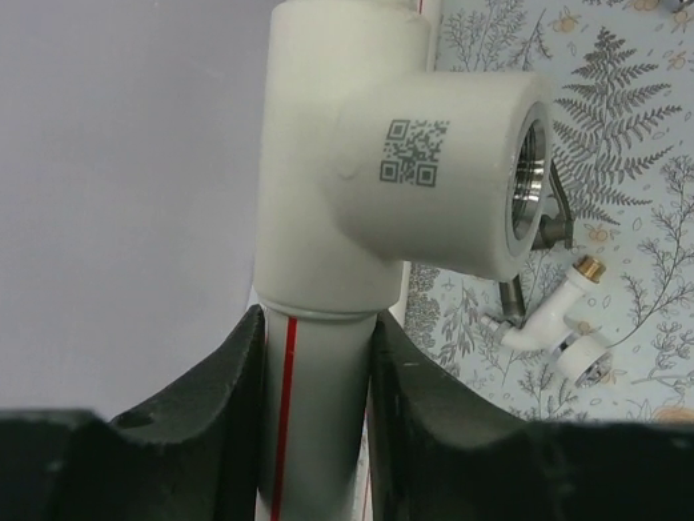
(1) depth of the surface at (x=349, y=363)
(in cm) Roughly is fine.
Solution: Looks like 12 centimetres.
(2) How far would I have to move to get from the surface at (x=337, y=419) to the surface at (x=27, y=201) in a straight line, in cm? Roughly is fine.
Solution: Looks like 42 centimetres.
(3) Which one's further back, the surface at (x=540, y=293) or the surface at (x=337, y=419)?
Solution: The surface at (x=540, y=293) sits farther back.
